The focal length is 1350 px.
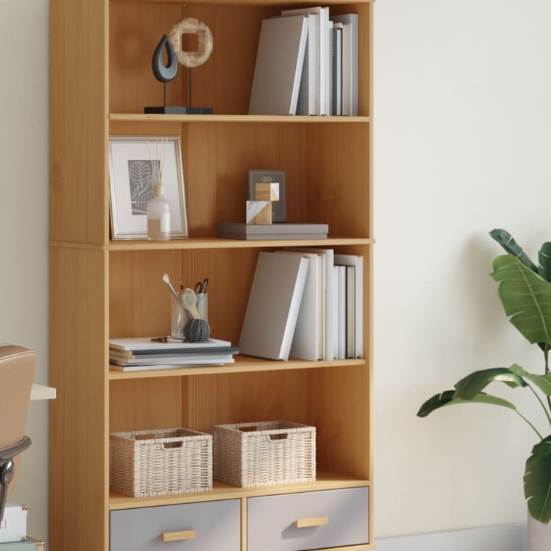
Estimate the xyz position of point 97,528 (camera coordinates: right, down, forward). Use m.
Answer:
(-0.52, 0.74, 3.94)

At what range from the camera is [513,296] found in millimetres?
4551

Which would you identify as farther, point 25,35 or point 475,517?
point 475,517

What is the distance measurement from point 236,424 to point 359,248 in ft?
2.32

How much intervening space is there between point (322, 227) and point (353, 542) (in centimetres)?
101

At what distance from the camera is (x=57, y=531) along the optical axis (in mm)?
4186

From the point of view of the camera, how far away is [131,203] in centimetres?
414

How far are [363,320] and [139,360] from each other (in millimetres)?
766

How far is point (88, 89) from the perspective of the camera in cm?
392

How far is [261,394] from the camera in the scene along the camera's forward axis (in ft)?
14.9

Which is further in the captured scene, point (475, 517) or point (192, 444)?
point (475, 517)

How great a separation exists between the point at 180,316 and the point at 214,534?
67 cm

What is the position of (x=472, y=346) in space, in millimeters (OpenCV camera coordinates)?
(711, 257, 4905)

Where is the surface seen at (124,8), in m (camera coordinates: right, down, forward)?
(-0.47, -0.83, 4.21)

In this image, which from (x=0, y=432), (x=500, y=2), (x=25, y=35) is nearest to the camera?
(x=0, y=432)

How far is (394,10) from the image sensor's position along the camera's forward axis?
468 centimetres

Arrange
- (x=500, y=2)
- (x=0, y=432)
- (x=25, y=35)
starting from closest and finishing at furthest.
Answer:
(x=0, y=432), (x=25, y=35), (x=500, y=2)

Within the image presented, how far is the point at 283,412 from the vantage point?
15.1 ft

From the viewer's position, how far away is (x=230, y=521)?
161 inches

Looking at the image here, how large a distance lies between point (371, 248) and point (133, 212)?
29.7 inches

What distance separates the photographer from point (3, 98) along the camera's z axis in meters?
4.08

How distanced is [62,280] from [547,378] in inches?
63.5
